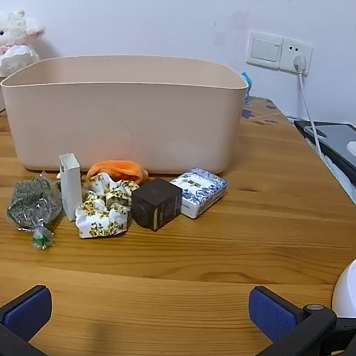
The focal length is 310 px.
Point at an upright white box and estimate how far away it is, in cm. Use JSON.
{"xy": [69, 184], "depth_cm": 27.7}
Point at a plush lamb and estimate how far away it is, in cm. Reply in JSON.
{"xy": [11, 36], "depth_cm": 56.3}
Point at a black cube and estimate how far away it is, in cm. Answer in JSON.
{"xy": [156, 202], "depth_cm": 27.9}
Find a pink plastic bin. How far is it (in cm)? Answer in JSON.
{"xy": [123, 112], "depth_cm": 31.4}
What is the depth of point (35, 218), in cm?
27.8
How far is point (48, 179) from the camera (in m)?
0.319
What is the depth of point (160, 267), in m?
0.260
